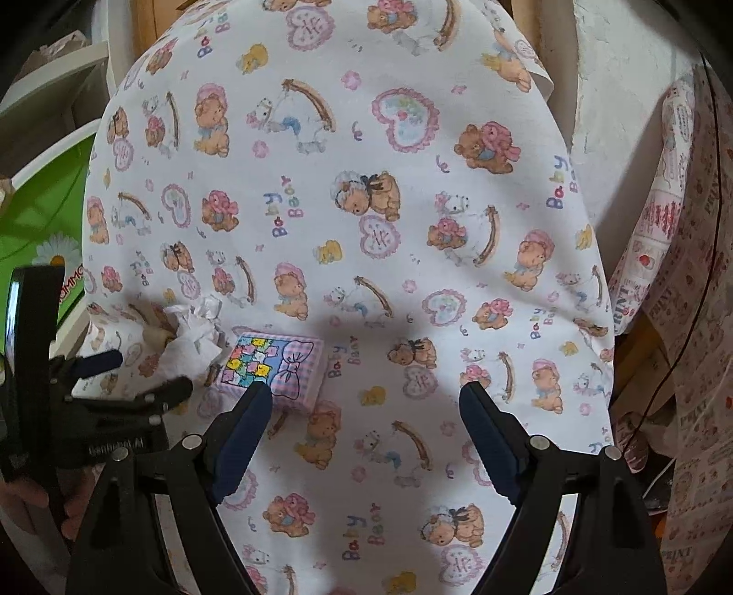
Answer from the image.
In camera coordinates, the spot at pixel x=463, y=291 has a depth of 192 mm.
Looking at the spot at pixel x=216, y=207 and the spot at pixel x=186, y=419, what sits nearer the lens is the spot at pixel x=216, y=207.
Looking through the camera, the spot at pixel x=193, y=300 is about 217 mm away.
